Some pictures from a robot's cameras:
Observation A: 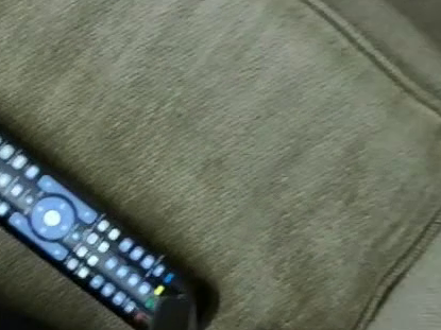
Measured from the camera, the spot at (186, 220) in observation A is 48.9 centimetres away.
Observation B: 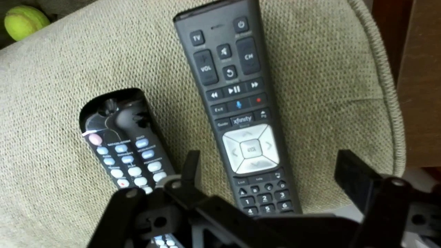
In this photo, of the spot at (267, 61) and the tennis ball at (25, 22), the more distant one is the tennis ball at (25, 22).
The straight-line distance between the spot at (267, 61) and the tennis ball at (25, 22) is 44.0 centimetres.
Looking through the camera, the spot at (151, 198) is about 11.4 centimetres away.
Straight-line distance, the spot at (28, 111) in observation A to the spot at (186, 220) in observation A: 12.0 centimetres.
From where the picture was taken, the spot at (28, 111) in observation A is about 49.6 centimetres away.
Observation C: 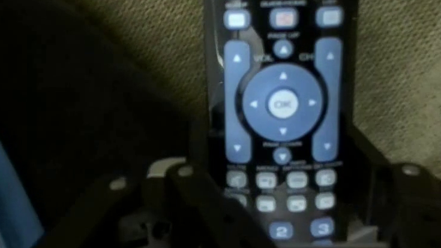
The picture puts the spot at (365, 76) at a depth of 26.0 centimetres.
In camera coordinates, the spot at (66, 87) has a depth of 16.7 centimetres.
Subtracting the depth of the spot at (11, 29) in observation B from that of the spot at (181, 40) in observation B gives -25.7 centimetres.
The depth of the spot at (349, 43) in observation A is 49.3 centimetres.
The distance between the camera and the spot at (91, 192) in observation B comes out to 22.8 centimetres.
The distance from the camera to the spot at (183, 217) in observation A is 48.9 centimetres.
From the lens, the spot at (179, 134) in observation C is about 19.4 centimetres away.
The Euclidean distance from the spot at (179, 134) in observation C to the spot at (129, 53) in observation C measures 8.8 centimetres.
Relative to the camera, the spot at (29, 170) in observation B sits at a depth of 23.0 centimetres.
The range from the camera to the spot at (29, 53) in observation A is 49.6 centimetres.
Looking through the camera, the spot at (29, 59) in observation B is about 24.8 centimetres away.
